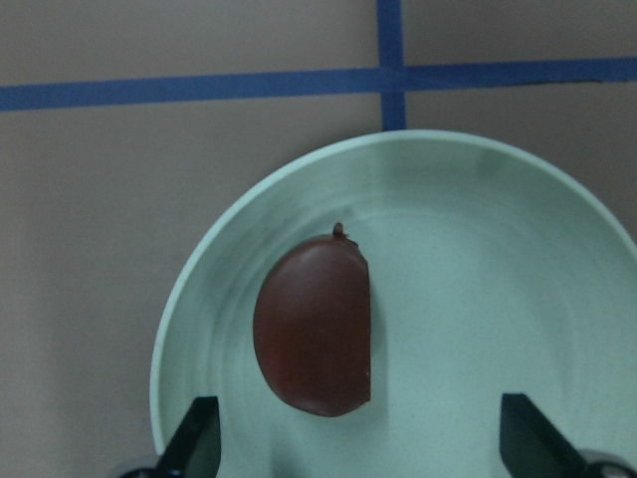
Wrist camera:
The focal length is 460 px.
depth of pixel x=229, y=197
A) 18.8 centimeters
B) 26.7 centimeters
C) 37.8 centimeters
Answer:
A
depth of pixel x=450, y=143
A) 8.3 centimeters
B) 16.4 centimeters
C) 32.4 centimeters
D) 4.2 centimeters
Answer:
B
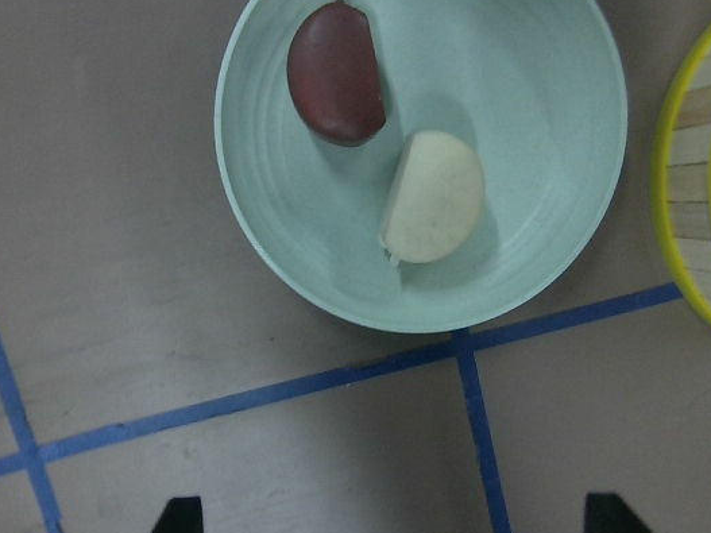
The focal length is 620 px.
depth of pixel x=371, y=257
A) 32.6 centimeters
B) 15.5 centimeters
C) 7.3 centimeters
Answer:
A
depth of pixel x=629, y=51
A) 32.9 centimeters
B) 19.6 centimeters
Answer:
A
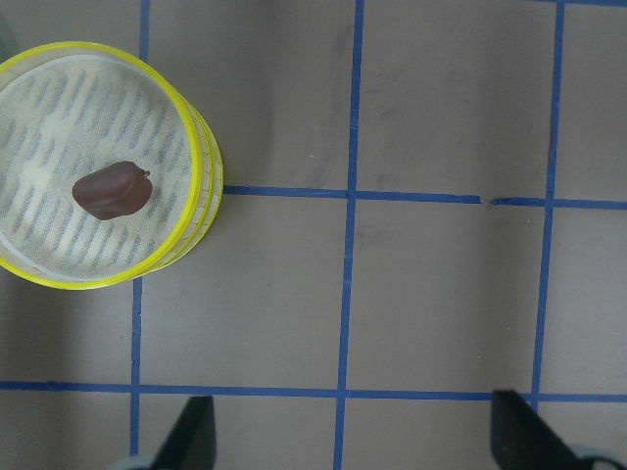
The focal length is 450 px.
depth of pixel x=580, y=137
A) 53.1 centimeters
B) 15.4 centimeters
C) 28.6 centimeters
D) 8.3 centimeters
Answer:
A
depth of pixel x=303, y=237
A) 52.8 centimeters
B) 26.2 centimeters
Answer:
A
